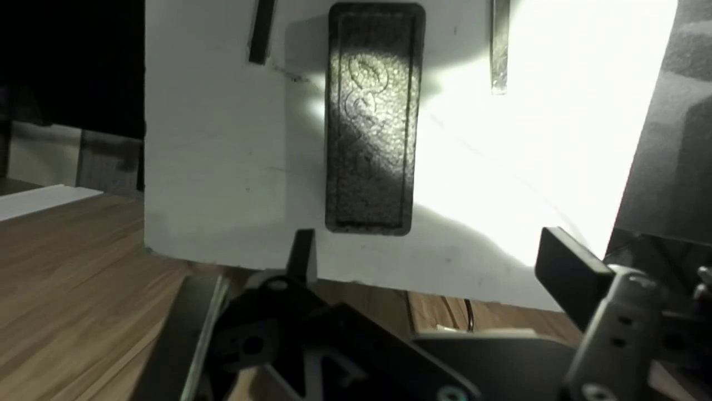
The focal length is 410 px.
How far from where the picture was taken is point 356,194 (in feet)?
0.746

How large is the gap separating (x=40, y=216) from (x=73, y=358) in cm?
60.0

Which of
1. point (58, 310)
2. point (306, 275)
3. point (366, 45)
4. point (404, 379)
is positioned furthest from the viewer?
point (58, 310)

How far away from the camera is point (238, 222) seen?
0.266 metres

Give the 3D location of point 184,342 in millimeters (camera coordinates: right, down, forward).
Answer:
(-37, 31, 90)

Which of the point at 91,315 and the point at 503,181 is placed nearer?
the point at 503,181

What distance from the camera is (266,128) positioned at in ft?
0.829

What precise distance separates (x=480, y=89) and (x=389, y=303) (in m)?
0.745

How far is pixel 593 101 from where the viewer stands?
0.234 metres

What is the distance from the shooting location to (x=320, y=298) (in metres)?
0.101

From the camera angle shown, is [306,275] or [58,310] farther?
[58,310]

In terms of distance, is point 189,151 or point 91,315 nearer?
point 189,151

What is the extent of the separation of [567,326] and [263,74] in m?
1.027

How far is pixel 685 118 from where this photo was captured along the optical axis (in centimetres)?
28.6

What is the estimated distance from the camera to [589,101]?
0.234 metres

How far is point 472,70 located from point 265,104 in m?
0.124

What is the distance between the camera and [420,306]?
93.5cm

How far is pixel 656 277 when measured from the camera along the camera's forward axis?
1.130m

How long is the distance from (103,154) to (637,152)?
53.44 inches

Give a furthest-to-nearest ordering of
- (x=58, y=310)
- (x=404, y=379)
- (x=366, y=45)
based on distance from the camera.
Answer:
1. (x=58, y=310)
2. (x=366, y=45)
3. (x=404, y=379)

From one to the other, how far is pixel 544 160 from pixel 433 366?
0.202 m

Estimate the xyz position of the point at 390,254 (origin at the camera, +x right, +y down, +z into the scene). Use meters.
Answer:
(0.022, 0.034, 0.262)

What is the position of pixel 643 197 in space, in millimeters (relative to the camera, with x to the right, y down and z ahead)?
(212, -2, 300)
